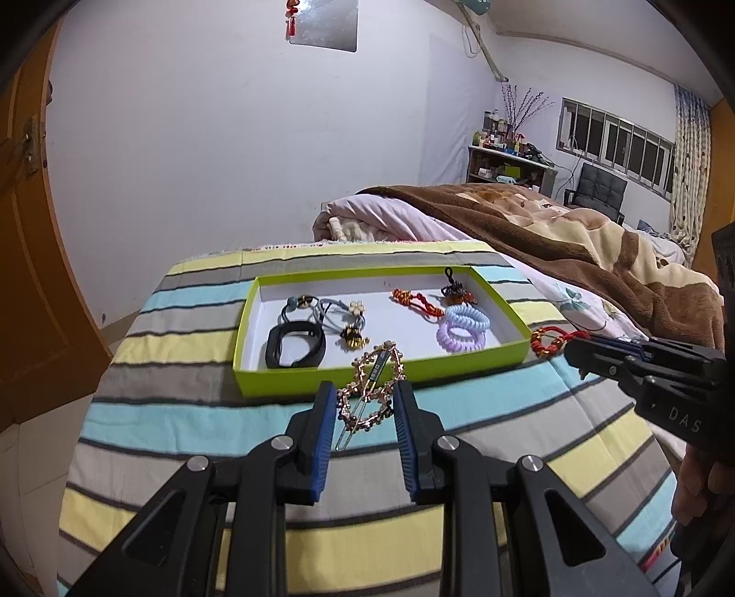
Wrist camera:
(1) Say which is nearer to the lens: point <531, 153> or point <414, 79>.
Solution: That's point <414, 79>.
(2) distance from camera to point <309, 312>?
Solution: 1.0 ft or so.
(3) What's the depth of point <422, 85> in this frame?
Solution: Estimated at 4.5 ft.
